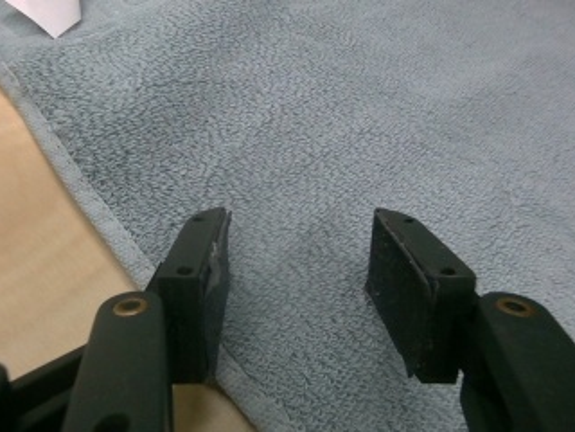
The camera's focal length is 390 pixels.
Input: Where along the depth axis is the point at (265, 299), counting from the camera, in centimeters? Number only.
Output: 10.6
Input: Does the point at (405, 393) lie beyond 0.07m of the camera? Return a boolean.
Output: true
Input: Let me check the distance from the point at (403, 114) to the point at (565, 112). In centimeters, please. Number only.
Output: 9.5
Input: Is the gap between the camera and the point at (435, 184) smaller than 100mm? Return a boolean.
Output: false
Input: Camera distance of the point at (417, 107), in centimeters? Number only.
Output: 18.5
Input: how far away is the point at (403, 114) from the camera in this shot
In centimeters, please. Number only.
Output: 18.1
